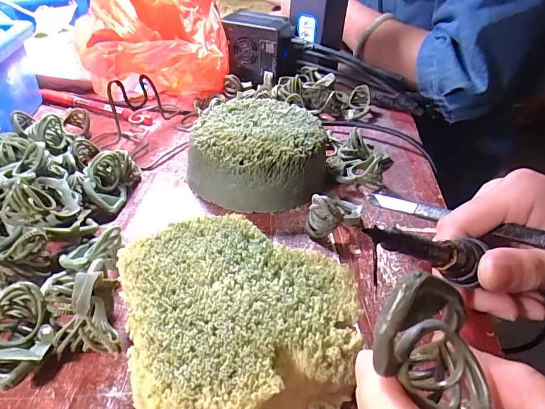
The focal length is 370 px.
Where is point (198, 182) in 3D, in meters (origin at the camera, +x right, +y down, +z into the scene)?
(-0.055, -0.017, 0.269)

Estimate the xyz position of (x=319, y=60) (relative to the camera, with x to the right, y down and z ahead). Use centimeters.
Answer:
(5.2, -16.2, 41.4)

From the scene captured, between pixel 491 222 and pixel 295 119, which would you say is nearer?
pixel 491 222

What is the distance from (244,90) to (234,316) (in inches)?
12.10

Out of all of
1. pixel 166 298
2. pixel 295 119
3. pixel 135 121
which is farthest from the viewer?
pixel 135 121

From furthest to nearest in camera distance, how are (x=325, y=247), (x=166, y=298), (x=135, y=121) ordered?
(x=135, y=121) > (x=325, y=247) > (x=166, y=298)

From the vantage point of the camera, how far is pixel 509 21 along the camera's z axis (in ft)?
1.232

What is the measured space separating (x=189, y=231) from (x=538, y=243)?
0.550 ft

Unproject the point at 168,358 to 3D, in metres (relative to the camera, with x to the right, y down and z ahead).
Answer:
(-0.038, 0.057, 0.133)

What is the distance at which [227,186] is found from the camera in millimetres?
256

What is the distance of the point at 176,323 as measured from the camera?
145 mm

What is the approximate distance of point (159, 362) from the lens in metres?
0.131

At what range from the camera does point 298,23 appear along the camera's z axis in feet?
1.361

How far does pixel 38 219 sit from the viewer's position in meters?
0.215

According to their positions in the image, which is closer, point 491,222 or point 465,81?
point 491,222

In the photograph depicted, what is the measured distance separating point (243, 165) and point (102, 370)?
0.144 meters

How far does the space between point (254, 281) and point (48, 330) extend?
104 millimetres

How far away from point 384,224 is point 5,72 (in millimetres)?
335

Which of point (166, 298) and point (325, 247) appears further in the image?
point (325, 247)

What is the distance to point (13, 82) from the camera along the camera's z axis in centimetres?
31.9

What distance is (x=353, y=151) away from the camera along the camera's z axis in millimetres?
317

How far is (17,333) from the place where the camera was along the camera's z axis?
0.568 ft

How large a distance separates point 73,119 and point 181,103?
0.382 feet
